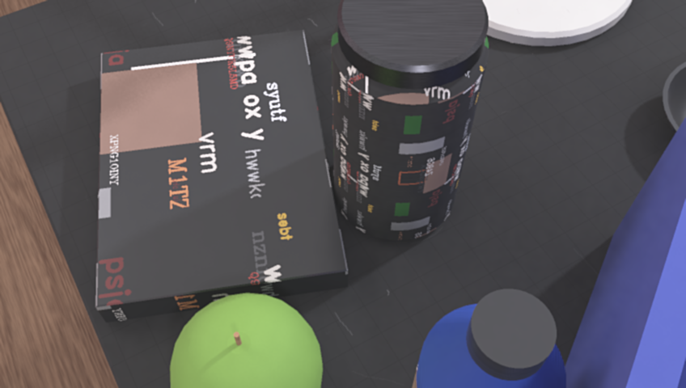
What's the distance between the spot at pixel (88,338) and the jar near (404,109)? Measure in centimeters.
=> approximately 118 cm
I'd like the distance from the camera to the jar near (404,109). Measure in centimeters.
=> approximately 34 cm
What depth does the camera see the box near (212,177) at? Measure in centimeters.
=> approximately 45 cm
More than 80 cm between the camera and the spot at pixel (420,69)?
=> no
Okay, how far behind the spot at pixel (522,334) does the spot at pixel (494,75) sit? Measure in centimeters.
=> approximately 26 cm
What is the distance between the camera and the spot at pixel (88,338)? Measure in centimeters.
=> approximately 136 cm
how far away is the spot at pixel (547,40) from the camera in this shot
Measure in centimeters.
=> approximately 53 cm
